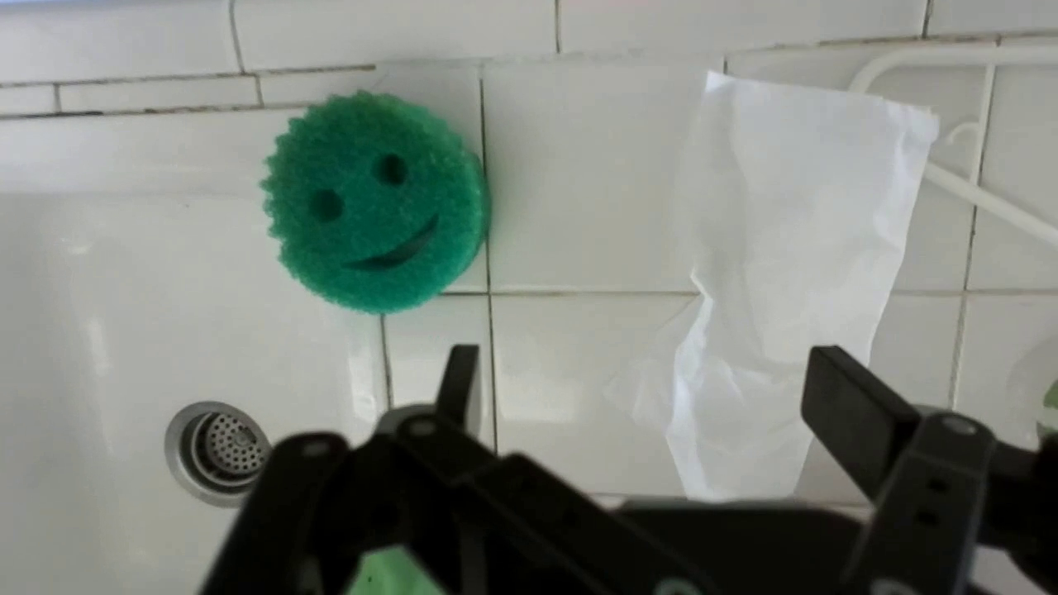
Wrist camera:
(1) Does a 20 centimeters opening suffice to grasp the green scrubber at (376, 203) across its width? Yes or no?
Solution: Yes
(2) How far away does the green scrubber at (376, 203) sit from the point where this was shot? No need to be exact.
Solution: I'd say 26 centimeters.
